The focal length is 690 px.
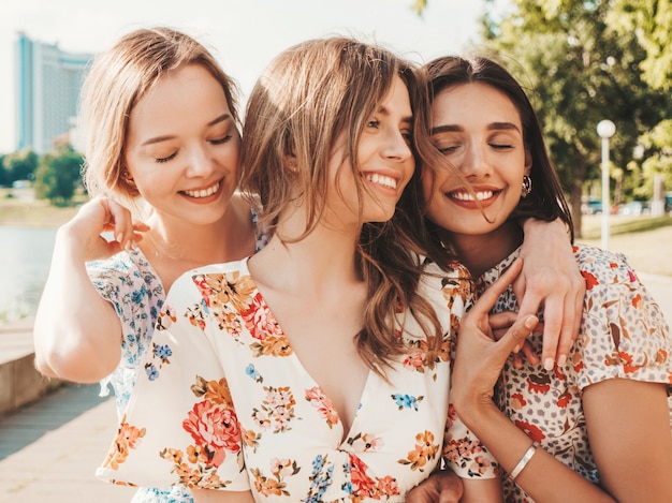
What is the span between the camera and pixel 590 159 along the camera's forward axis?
2642cm

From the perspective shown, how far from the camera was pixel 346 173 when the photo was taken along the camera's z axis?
1999 mm

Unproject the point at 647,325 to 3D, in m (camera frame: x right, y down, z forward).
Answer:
(0.91, 0.22, 2.01)

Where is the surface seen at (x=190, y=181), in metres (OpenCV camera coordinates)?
(-0.49, -0.24, 2.34)

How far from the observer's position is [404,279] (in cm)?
225

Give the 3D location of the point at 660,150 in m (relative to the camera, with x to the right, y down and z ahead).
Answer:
(10.37, -3.22, 22.08)

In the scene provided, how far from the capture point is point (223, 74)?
103 inches

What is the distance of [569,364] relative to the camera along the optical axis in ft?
6.71

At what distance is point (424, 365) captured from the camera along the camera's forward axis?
82.2 inches

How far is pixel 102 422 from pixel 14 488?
1.29 metres

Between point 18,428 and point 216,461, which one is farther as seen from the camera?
point 18,428

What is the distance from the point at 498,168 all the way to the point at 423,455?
0.96 m

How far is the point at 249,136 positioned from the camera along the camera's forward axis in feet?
7.41

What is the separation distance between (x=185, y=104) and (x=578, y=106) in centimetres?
2358

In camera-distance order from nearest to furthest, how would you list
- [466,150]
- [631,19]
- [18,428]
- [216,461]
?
[216,461] → [466,150] → [18,428] → [631,19]

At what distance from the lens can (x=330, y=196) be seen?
2.05 metres

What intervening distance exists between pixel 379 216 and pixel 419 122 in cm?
36

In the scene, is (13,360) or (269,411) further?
(13,360)

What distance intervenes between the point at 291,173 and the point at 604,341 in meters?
1.04

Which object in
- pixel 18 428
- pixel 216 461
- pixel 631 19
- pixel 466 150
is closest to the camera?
pixel 216 461

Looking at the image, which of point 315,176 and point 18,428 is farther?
point 18,428

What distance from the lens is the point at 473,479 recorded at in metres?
2.08

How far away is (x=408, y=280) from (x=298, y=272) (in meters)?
0.36
